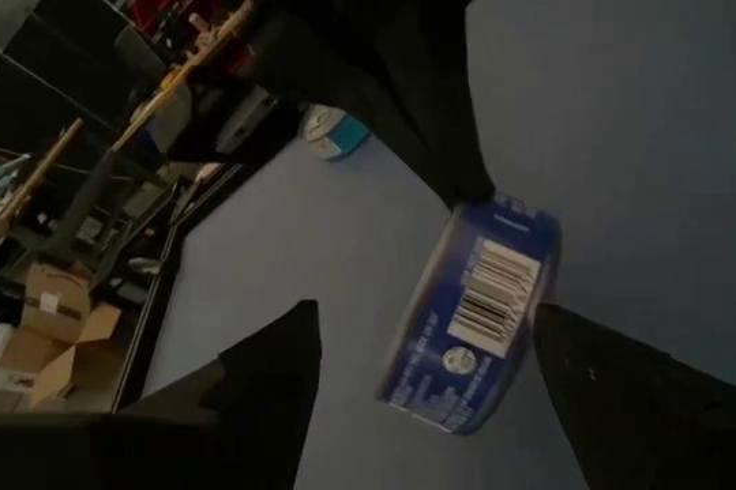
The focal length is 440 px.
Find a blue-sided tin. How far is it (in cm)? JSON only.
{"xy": [487, 276], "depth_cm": 12.5}
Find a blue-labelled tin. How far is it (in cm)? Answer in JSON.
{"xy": [333, 129], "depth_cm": 40.5}
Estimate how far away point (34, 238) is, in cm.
289.7
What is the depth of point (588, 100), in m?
0.261
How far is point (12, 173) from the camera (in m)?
3.325
